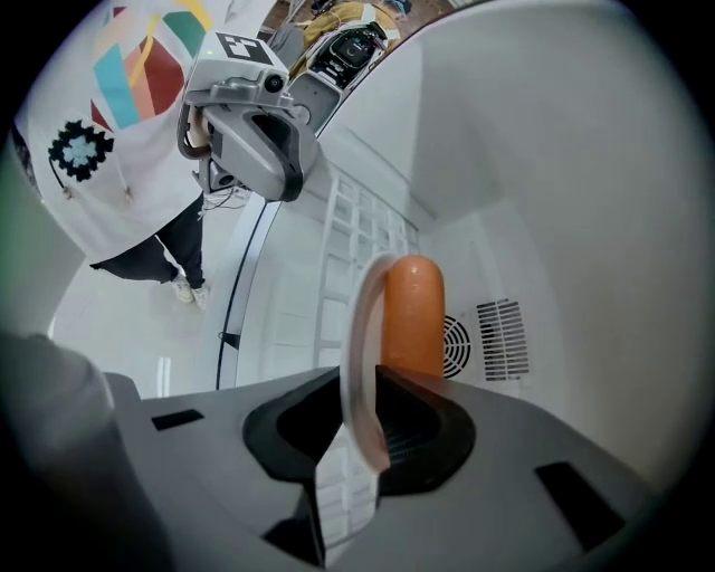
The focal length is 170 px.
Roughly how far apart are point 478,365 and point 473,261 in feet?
0.415

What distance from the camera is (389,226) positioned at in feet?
0.682

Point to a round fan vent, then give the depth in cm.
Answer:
[456, 346], 17.9 cm

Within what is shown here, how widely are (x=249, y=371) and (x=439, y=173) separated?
1.410ft

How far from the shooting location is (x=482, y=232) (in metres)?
0.189

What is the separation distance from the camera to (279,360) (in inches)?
11.60

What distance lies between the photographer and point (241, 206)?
108.1 centimetres

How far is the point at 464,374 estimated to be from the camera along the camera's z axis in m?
0.163

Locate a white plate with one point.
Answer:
(360,336)

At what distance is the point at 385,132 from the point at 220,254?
126.9 centimetres

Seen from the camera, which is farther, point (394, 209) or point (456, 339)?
point (394, 209)

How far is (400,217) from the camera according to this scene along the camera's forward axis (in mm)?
227

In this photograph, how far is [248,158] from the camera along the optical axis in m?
0.081

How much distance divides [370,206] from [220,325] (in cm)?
37.5

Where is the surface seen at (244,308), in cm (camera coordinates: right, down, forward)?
(-24.7, 5.3, 32.1)

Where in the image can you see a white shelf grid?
(358, 236)

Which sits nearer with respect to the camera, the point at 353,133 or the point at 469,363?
the point at 353,133

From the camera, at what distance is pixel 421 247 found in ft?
0.808

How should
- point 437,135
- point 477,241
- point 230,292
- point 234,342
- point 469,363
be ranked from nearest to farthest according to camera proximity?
point 437,135, point 469,363, point 477,241, point 234,342, point 230,292

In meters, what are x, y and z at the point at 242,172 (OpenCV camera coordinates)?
(-0.079, -0.077, 0.090)
